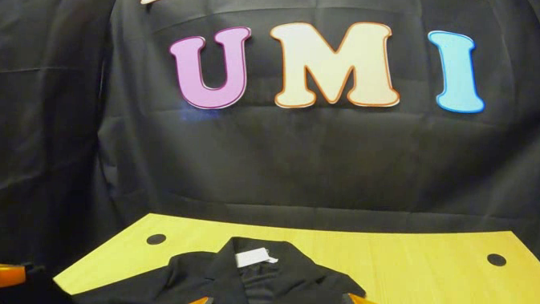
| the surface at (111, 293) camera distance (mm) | 355 |
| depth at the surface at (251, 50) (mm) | 789 |
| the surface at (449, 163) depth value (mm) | 675 |
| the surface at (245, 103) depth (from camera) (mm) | 824 |
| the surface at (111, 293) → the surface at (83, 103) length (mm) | 835 |
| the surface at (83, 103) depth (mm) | 835 |
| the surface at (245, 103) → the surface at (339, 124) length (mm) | 294 |
